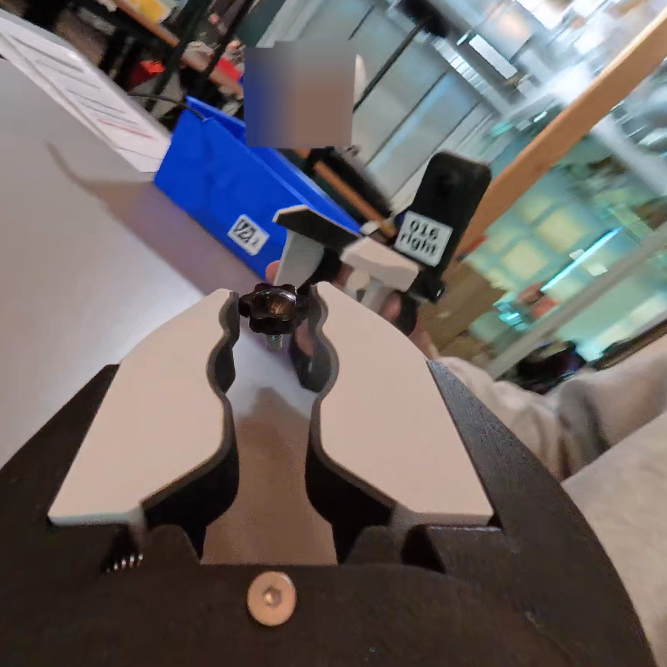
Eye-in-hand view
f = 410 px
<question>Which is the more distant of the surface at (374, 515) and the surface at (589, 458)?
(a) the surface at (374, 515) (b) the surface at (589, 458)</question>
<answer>(b) the surface at (589, 458)</answer>
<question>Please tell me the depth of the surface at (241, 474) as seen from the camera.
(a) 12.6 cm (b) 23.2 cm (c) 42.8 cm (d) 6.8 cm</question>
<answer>(b) 23.2 cm</answer>
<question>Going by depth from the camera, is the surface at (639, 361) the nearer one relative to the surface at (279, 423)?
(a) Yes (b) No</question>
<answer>(b) No</answer>
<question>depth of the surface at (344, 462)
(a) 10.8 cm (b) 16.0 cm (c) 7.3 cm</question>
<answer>(c) 7.3 cm</answer>
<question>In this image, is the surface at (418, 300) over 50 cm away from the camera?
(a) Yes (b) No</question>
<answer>(b) No</answer>
